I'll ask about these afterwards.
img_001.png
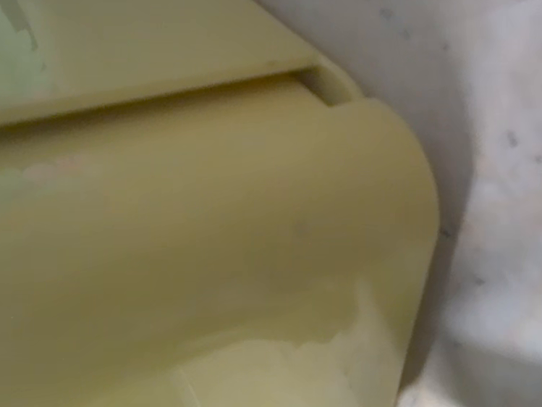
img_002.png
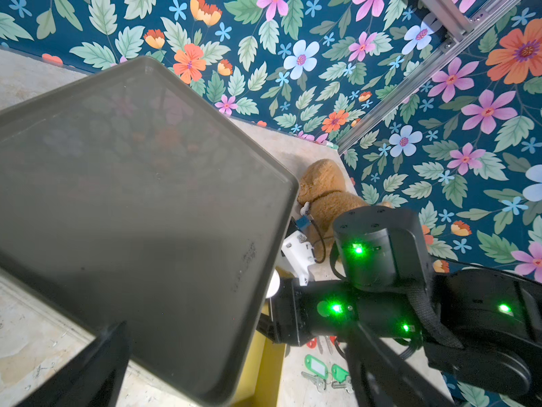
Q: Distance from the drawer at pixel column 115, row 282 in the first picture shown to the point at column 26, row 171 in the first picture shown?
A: About 0.015 m, straight-line.
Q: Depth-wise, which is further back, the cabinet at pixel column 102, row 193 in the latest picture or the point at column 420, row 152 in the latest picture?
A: The point at column 420, row 152 in the latest picture, I'd say.
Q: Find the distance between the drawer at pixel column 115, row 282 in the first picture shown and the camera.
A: Somewhere near 0.055 m.
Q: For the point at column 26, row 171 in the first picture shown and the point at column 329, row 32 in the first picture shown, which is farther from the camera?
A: The more distant is the point at column 329, row 32 in the first picture shown.
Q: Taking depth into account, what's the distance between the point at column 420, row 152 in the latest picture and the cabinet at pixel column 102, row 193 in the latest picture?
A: Estimated: 0.797 m.
